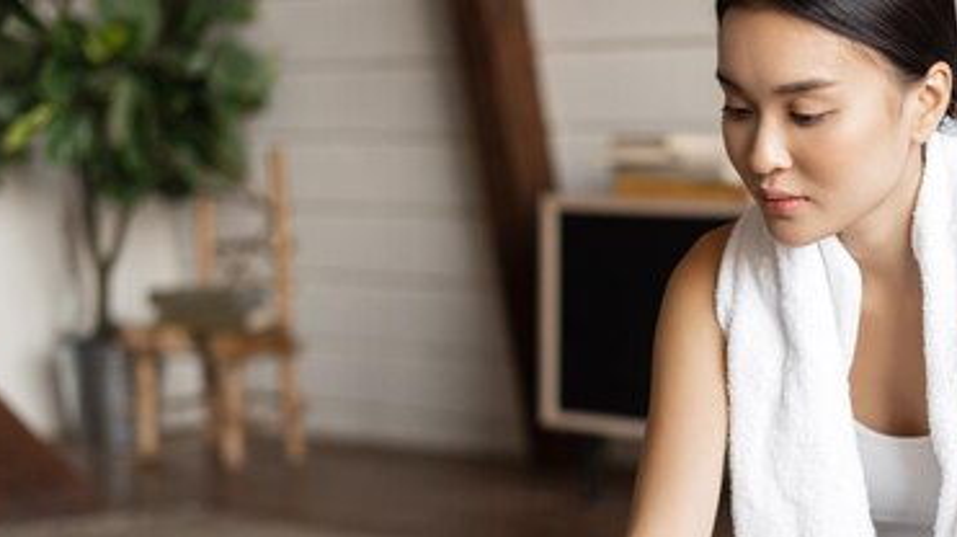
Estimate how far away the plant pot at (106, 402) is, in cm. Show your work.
Edge pixels: (99, 336), (110, 453)
Physical size ≈ 25.9 cm
Size in pixels = √((110 - 99)² + (453 - 336)²) = 118 px
Focal length ≈ 2290 px
Depth = focal length × physical size / size in pixels = 2290 × 25.9 / 118 = 502.6 cm
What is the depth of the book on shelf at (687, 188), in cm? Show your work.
Edge pixels: (612, 182), (745, 194)
Physical size ≈ 23.0 cm
Size in pixels = √((745 - 612)² + (194 - 182)²) = 134 px
Depth = focal length × physical size / size in pixels = 2290 × 23.0 / 134 = 393.1 cm
